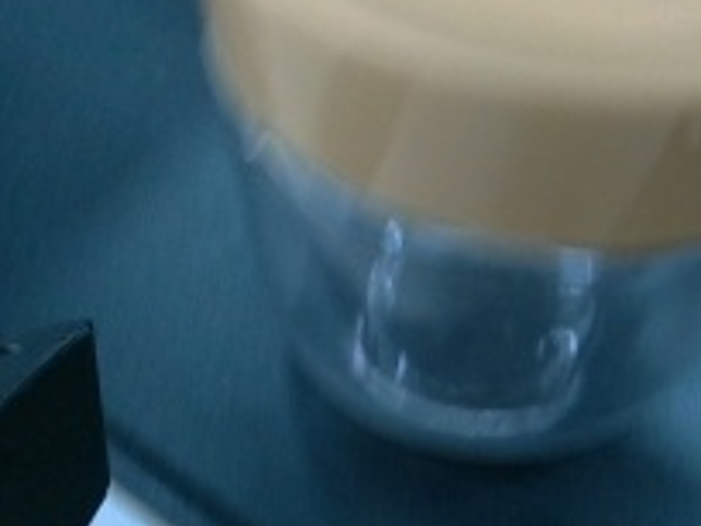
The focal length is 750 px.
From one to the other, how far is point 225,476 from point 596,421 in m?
0.07

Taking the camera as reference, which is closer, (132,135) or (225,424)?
(225,424)

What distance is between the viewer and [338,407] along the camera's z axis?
0.14 meters

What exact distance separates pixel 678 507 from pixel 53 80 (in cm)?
16.8

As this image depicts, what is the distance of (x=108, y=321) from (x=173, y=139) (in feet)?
0.16

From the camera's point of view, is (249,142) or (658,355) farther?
(249,142)

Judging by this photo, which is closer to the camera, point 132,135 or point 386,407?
point 386,407

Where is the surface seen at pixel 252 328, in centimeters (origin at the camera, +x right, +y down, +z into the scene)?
(-1.9, 1.3, 14.9)

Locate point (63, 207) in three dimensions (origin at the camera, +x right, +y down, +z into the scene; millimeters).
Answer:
(-62, -12, 166)

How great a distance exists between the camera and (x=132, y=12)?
20.3 centimetres

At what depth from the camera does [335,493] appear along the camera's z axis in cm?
13.0

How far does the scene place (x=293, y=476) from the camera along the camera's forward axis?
0.432 feet

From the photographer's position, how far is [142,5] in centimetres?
20.4

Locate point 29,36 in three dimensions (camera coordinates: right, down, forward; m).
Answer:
(-0.081, -0.057, 0.197)

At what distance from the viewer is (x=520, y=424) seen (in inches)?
5.30

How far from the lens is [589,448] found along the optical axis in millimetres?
133

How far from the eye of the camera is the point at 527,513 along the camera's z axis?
12.7cm

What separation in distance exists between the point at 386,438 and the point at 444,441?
1.1cm

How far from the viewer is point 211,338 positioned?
0.484 ft

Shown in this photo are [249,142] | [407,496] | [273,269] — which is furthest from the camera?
[249,142]

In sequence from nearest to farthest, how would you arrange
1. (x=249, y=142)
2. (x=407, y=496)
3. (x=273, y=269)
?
(x=407, y=496), (x=273, y=269), (x=249, y=142)

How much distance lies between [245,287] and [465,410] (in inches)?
2.01

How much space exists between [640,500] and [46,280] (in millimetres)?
122
